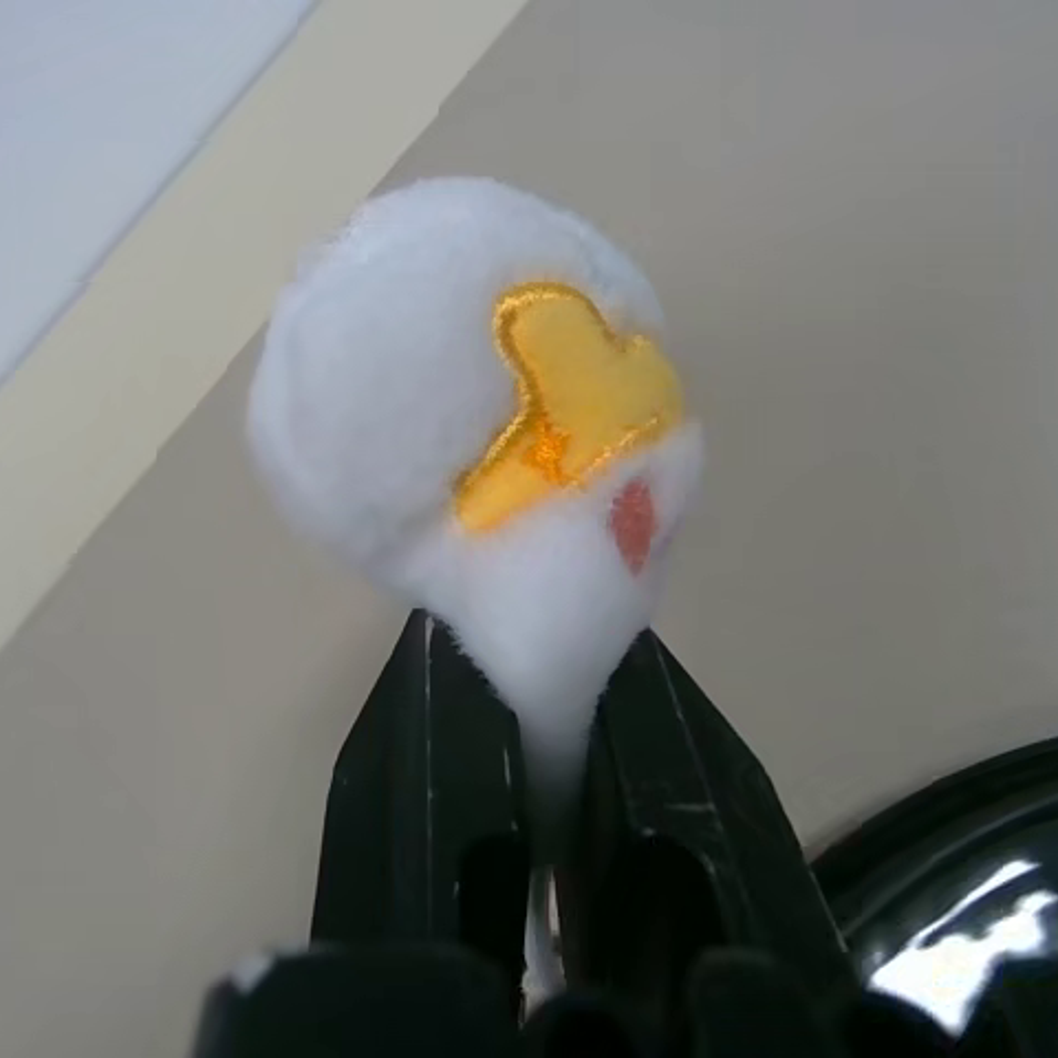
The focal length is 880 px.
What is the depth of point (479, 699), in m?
0.07
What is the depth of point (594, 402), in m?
0.08
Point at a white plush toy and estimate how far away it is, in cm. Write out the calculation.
Location: (470, 424)
Edge pixels: (386, 585), (673, 375)
Span in the image = sqrt((673 - 386)^2 + (585 - 375)^2) = 356 px
Actual span: about 3.3 cm
Depth = focal length * actual span / span in the image = 880 * 3.3 / 356 = 8.2 cm
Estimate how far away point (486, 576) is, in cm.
7.2
